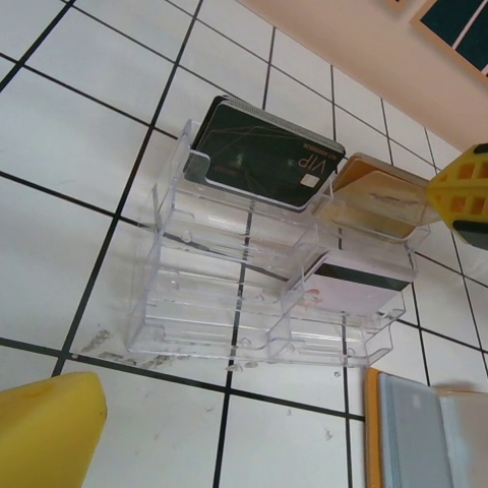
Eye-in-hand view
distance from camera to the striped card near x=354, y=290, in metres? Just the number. 0.300
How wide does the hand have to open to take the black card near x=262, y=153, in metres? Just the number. 0.051
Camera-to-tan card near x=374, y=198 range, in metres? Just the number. 0.284
